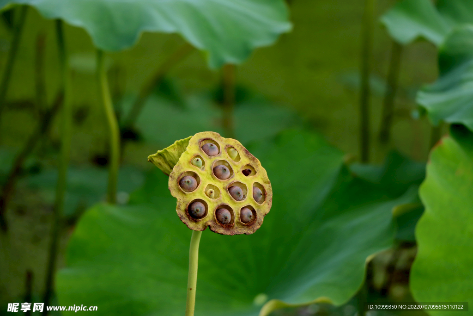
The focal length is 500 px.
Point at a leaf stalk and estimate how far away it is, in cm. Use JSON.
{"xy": [111, 127], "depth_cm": 72.6}
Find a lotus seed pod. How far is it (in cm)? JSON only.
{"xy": [216, 183], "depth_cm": 40.3}
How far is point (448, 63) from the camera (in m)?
0.687
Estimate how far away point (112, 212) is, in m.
0.659
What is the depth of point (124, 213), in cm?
66.5
